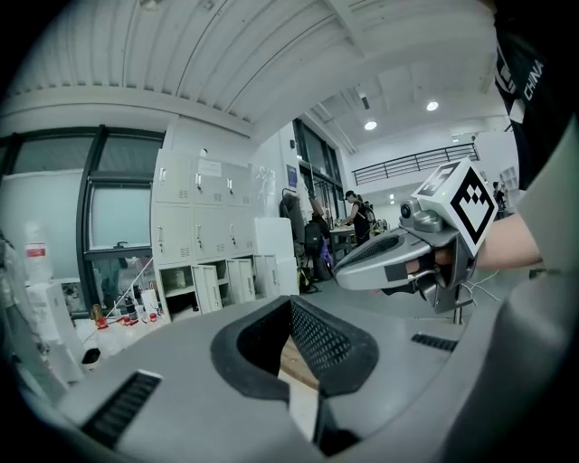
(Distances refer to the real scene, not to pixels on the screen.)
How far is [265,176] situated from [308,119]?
418.0 cm

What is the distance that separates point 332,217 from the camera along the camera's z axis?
4773 millimetres

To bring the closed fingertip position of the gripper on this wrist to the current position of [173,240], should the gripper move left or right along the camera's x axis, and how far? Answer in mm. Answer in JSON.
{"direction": "left", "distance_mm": 887}

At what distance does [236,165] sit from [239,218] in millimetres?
572

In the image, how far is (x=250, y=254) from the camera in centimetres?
135.5

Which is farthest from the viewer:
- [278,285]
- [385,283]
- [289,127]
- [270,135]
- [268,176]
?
[289,127]

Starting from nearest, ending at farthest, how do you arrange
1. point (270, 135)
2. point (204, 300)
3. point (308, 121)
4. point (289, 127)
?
point (204, 300) < point (270, 135) < point (289, 127) < point (308, 121)

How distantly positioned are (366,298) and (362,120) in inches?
269.71

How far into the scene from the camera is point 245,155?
6.463 ft

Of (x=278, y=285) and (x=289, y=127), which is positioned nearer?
(x=278, y=285)

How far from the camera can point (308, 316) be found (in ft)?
0.26

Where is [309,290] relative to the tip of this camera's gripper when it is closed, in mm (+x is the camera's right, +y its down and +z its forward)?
(278, 793, 1693)

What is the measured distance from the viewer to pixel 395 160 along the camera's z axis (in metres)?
5.24

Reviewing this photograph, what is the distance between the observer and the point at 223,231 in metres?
1.18

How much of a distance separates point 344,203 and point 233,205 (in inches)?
214.68

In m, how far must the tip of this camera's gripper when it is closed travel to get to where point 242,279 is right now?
1.15

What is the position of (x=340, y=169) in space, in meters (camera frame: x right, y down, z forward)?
(2.428, -2.876, 5.955)

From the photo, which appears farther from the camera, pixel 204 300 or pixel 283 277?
pixel 283 277

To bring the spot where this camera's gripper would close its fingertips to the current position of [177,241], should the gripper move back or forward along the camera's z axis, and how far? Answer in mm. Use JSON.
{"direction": "forward", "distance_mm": 771}

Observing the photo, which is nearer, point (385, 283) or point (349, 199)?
point (385, 283)

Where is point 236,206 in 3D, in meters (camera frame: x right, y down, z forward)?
(-0.523, -0.234, 1.300)

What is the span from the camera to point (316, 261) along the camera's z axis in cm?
220.4

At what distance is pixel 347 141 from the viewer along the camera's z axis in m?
5.81

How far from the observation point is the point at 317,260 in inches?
86.51

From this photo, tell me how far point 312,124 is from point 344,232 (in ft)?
14.54

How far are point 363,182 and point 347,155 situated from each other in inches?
68.54

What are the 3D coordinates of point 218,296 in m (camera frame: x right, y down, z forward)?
(-0.516, 0.483, 0.878)
